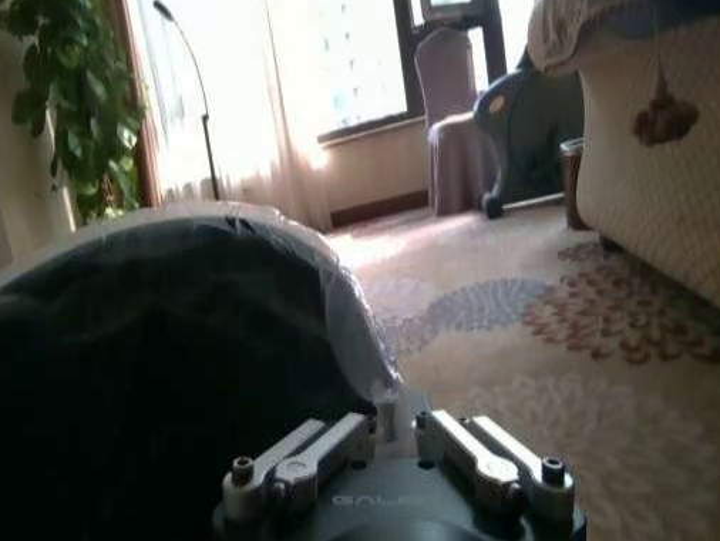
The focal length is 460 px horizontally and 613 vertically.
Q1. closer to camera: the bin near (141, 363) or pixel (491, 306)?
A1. The bin near (141, 363)

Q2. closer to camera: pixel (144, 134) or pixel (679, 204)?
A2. Pixel (679, 204)

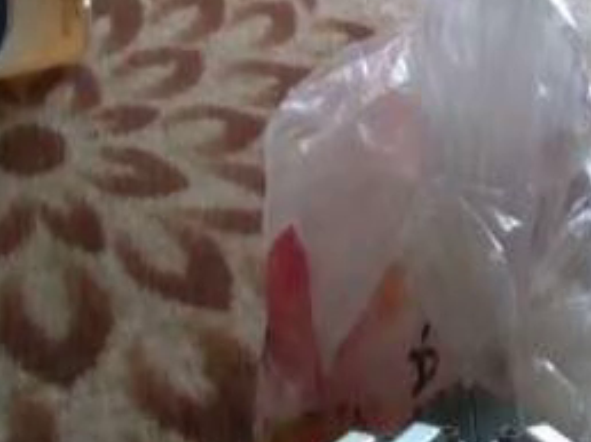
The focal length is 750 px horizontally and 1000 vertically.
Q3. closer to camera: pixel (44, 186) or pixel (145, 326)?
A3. Pixel (145, 326)

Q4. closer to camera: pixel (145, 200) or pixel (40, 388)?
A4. Pixel (40, 388)

